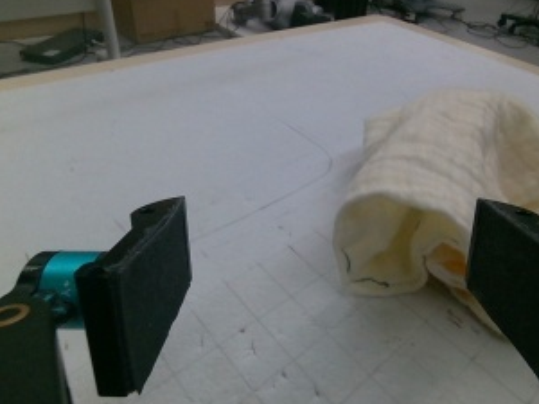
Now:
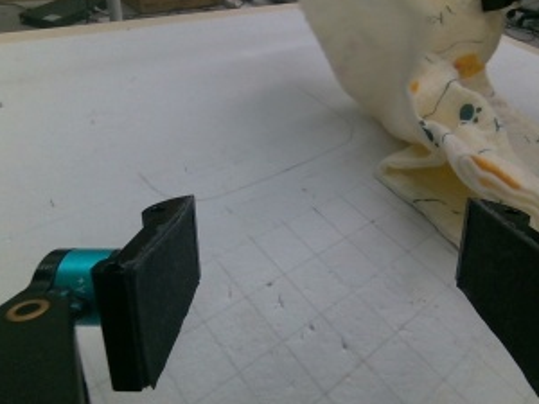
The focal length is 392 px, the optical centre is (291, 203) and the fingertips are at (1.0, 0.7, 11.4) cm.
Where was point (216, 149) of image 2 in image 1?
[193, 191]
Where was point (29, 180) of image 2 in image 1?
[6, 234]
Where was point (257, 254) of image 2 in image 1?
[231, 298]
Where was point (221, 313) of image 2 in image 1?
[192, 364]
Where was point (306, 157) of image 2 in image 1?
[283, 192]
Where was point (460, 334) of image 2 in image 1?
[437, 374]
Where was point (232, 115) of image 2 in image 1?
[209, 154]
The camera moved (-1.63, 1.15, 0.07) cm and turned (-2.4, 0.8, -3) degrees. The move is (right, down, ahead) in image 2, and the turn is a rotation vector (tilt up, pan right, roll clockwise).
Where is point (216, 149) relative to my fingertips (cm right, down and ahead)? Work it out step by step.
Match in image 1: (193, 191)
Lens distortion: small
With the camera's turn undone = (193, 191) rotated by (2.4, -0.8, 3) degrees = (188, 169)
Parallax in x = 188 - 216 = -28 px
Pixels from centre = 188 - 291 = -103 px
Depth = (focal length * move right - pixels from centre * move ahead) / parallax = (392 * (-1.63) - (-103) * 0.07) / (-28) = (-638.96 - (-7.21)) / (-28) = -631.75 / (-28) = 22.6 cm
Right of the camera = (x - centre x) * depth / focal length = (216 - 291) * 22.6 / 392 = -4.3 cm
Down from the camera = (y - centre y) * depth / focal length = (149 - 203) * 22.6 / 392 = -3.1 cm
From the fingertips = (right, down, depth) - fingertips = (-4.3, -3.1, 22.6) - (1.0, 0.7, 11.4) = (-5.3, -3.8, 11.2) cm
Between the fingers? no
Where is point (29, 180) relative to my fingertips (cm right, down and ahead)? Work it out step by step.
Match in image 1: (6, 234)
Lens distortion: small
With the camera's turn undone = (6, 234) rotated by (2.4, -0.8, 3) degrees = (-3, 203)
Parallax in x = -3 - 29 = -32 px
Pixels from centre = -3 - 291 = -294 px
Depth = (focal length * move right - pixels from centre * move ahead) / parallax = (392 * (-1.63) - (-294) * 0.07) / (-32) = (-638.96 - (-20.58)) / (-32) = -618.38 / (-32) = 19.3 cm
Right of the camera = (x - centre x) * depth / focal length = (29 - 291) * 19.3 / 392 = -12.9 cm
Down from the camera = (y - centre y) * depth / focal length = (180 - 203) * 19.3 / 392 = -1.1 cm
From the fingertips = (right, down, depth) - fingertips = (-12.9, -1.1, 19.3) - (1.0, 0.7, 11.4) = (-13.9, -1.8, 7.9) cm
Between the fingers? no
